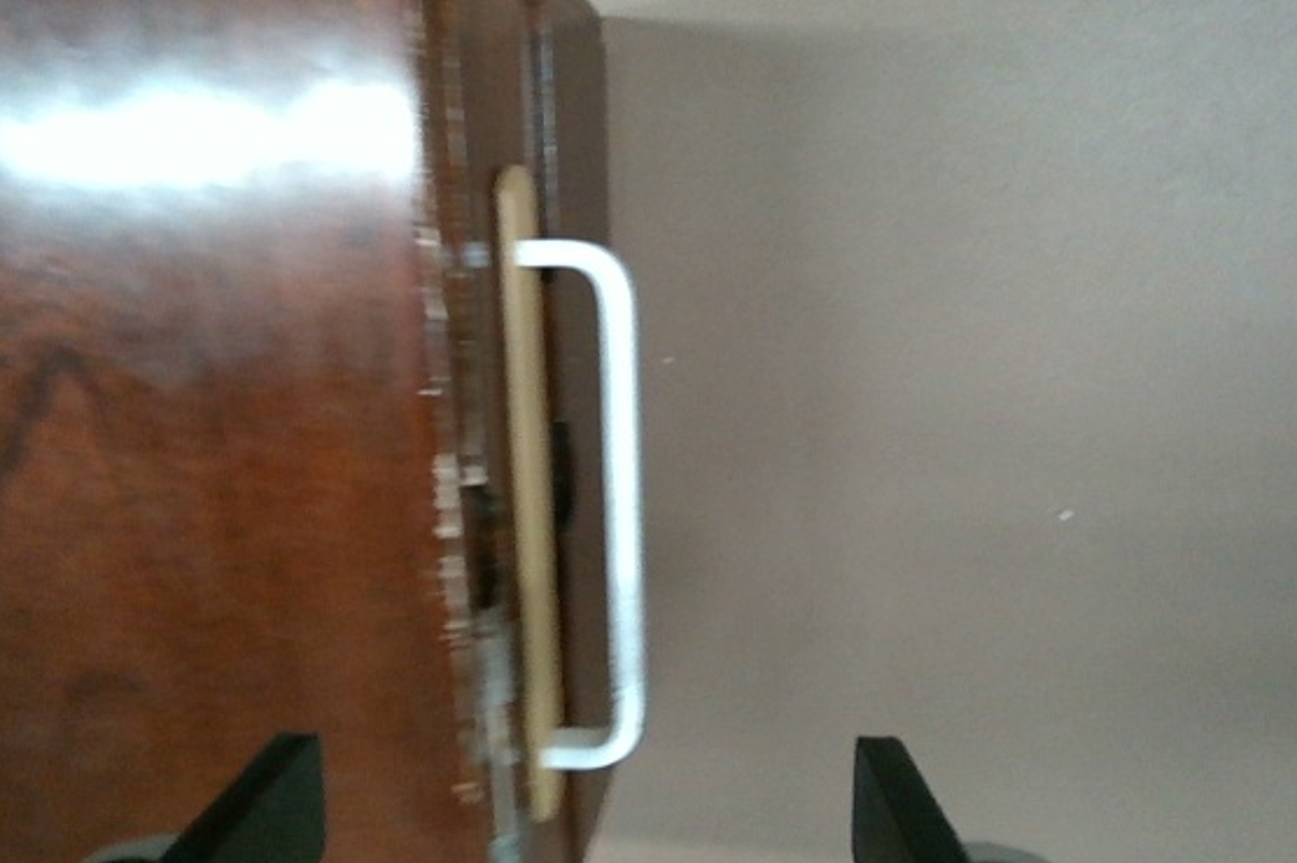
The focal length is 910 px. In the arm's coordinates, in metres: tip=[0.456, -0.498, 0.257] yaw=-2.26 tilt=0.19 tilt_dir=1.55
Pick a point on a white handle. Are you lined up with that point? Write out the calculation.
White handle: at (577, 747)
Where the gripper would land: (709, 456)
Error right in the image ≈ -0.029 m
Error up in the image ≈ -0.062 m
Image right, in the arm's axes = (cos(yaw), sin(yaw)) = (cos(-2.26), sin(-2.26)) = (-0.636, -0.772)
Image up, in the arm's axes = (-sin(yaw), cos(yaw)) = (0.772, -0.636)
Move = error right × image right + error up × image up = -0.029 × (-0.636, -0.772) + (-0.062) × (0.772, -0.636) = (-0.029, 0.062) m
Goal = tip + move = (0.456, -0.498) + (-0.029, 0.062) = (0.427, -0.436) m
Distance to move = √((-0.029)² + 0.062²) = 0.068 m
Lined up (within 0.02 m)? 0.068 ≥ 0.02, so no
